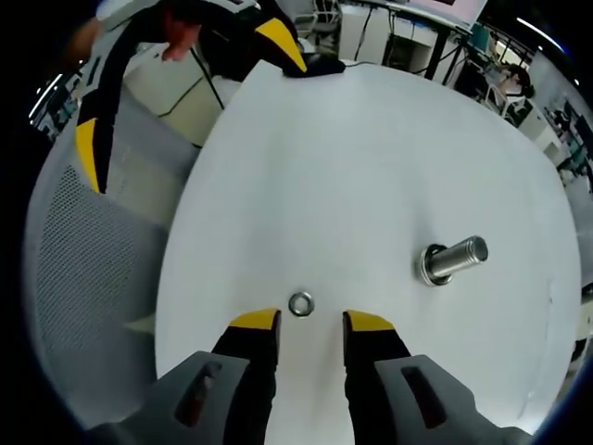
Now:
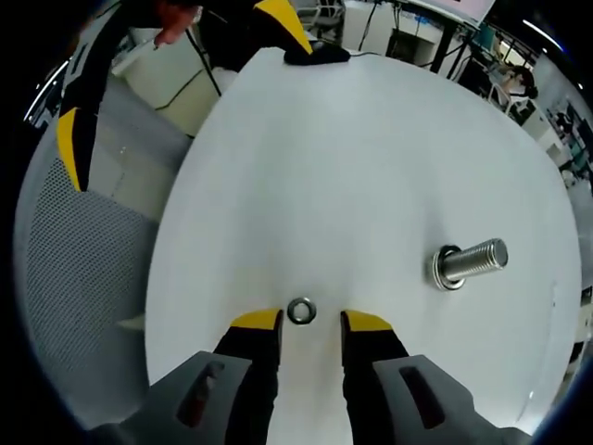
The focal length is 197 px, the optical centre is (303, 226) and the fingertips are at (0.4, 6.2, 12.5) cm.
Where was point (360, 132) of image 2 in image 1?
[355, 141]
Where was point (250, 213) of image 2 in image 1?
[253, 218]
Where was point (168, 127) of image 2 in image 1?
[173, 135]
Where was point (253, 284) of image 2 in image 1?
[256, 282]
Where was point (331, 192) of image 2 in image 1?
[326, 197]
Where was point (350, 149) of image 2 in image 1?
[345, 157]
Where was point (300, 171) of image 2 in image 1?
[298, 179]
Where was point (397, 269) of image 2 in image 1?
[387, 267]
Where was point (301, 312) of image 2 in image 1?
[300, 305]
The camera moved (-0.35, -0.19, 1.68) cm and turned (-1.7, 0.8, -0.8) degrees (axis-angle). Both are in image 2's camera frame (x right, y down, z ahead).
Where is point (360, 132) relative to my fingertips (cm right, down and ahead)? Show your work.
In image 1: (355, 141)
Lens distortion: too large to triangulate
Depth by eye ≈ 17.8 cm
Right of the camera ≈ 5.8 cm
Down from the camera ≈ -9.6 cm
Offset = (right, down, depth) − fingertips = (5.8, -9.6, 17.8) − (0.4, 6.2, 12.5) = (5.4, -15.8, 5.3) cm
Would the fingertips close on that exact spot? no
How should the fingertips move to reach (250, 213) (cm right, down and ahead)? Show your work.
In image 1: (253, 218)
Lens distortion: small
With the camera's turn undone = (253, 218) rotated by (1.7, -0.8, 0.8) degrees = (250, 211)
Disparity in y = 211 − 213 = -2 px, too small to triangulate
Depth by eye ≈ 14.9 cm
Right of the camera = (x − centre x) × depth ÷ focal length = (250 − 303) × 14.9 ÷ 197 = -4.0 cm
Down from the camera = (y − centre y) × depth ÷ focal length = (213 − 226) × 14.9 ÷ 197 = -1.0 cm
Offset = (right, down, depth) − fingertips = (-4.0, -1.0, 14.9) − (0.4, 6.2, 12.5) = (-4.4, -7.2, 2.4) cm
Would the fingertips close on that exact spot? no
